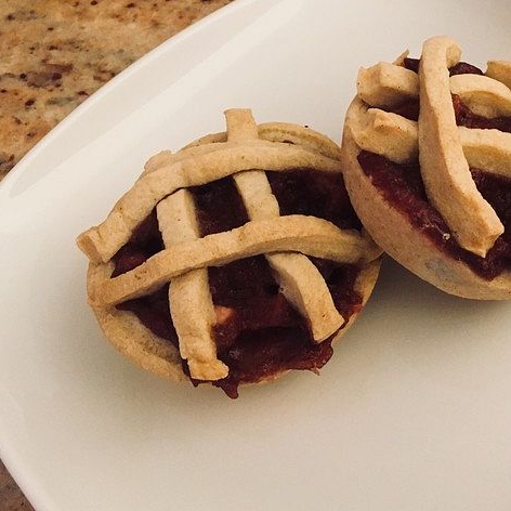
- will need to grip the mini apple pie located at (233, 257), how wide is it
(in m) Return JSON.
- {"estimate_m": 0.067}
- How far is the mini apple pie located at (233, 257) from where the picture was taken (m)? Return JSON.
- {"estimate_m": 0.329}
